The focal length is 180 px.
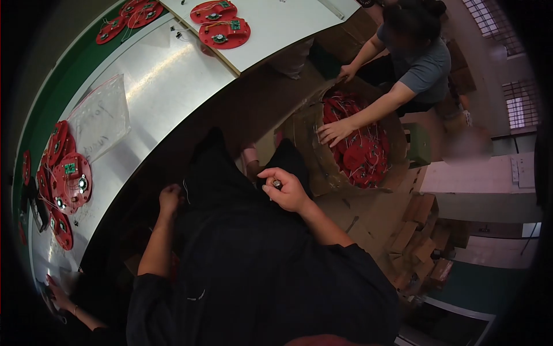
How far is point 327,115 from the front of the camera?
81.9 cm

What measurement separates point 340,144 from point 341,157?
0.07 metres

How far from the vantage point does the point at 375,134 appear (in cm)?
96.1

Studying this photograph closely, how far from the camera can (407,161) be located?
0.91 metres

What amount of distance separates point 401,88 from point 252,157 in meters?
0.84

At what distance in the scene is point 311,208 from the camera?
1.241ft

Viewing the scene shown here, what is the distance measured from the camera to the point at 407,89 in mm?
481

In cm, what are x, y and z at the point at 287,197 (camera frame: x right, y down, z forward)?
(1.8, 6.5, 35.5)

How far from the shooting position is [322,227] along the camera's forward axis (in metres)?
0.38

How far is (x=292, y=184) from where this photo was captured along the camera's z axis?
14.23 inches

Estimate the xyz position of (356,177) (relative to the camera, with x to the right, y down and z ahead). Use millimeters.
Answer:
(408, 67, 864)

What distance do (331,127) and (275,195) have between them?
0.42 m

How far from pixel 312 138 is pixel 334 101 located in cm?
29.2

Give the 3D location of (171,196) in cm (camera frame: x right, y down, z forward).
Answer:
(-31.1, 9.3, 44.2)

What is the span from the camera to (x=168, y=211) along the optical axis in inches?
16.31

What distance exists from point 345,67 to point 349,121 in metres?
0.35

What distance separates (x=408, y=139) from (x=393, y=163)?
303 millimetres

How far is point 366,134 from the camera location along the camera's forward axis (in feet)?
2.92
